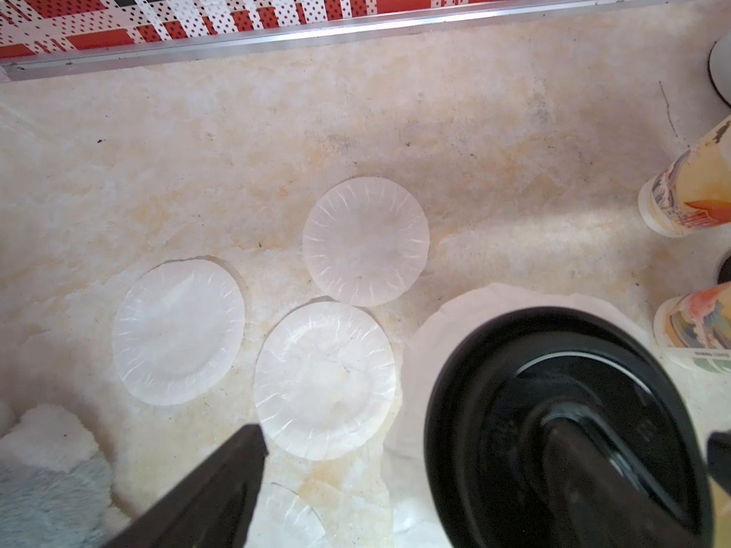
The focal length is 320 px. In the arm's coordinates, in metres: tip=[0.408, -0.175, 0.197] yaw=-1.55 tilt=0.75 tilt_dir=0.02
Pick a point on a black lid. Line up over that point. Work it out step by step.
Black lid: pixel (491, 416)
Going straight down, the gripper lands at: (401, 432)
Gap right in the image ≈ 0.027 m
Gap up in the image ≈ 0.006 m
Image right, in the arm's axes = (cos(yaw), sin(yaw)) = (cos(-1.55), sin(-1.55)) = (0.021, -1.000)
Image up, in the arm's axes = (-sin(yaw), cos(yaw)) = (1.000, 0.021)
Move = gap right * image right + gap up * image up = 0.027 * (0.021, -1.000) + 0.006 * (1.000, 0.021) = (0.007, -0.027) m
Goal = tip + move = (0.408, -0.175) + (0.007, -0.027) = (0.415, -0.202) m
Length of the move = sqrt(0.007^2 + (-0.027)^2) = 0.028 m
Lined up before moving (within 0.02 m)? 0.028 >= 0.02, so no
